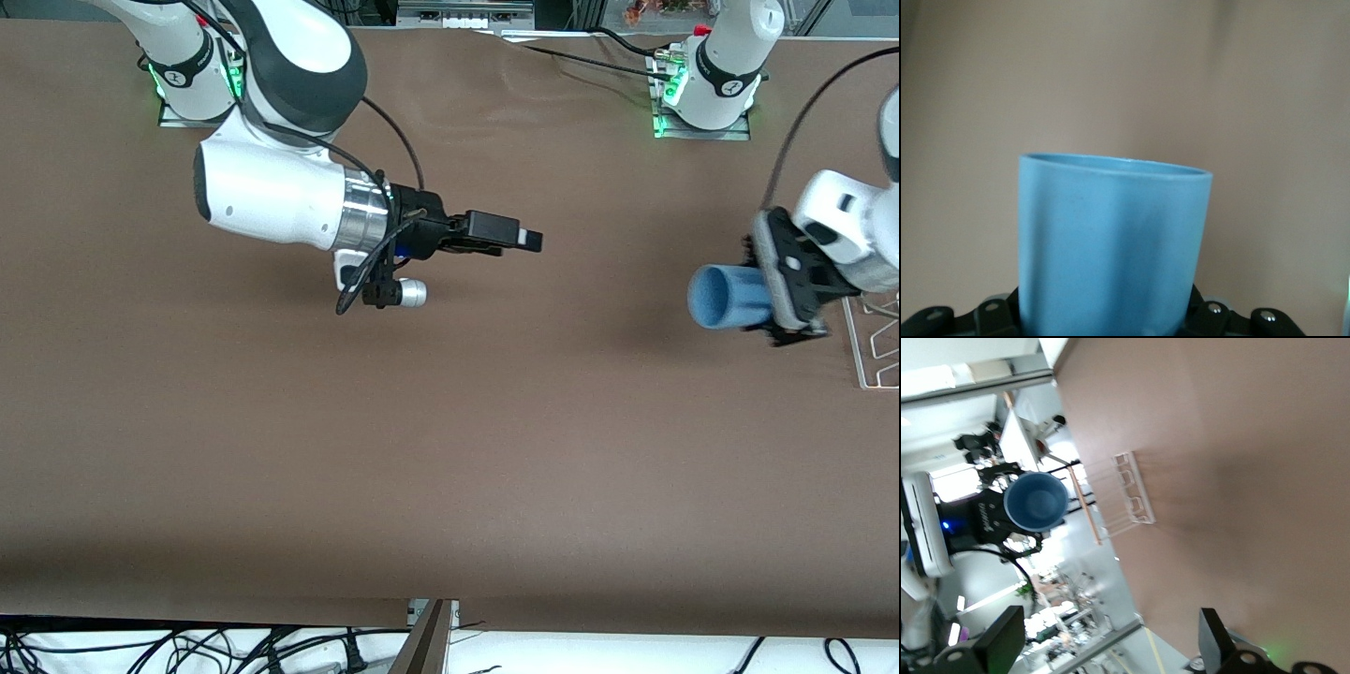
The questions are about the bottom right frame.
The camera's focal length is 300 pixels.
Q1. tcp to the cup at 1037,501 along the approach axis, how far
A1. 20.5cm

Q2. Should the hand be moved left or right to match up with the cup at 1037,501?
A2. left

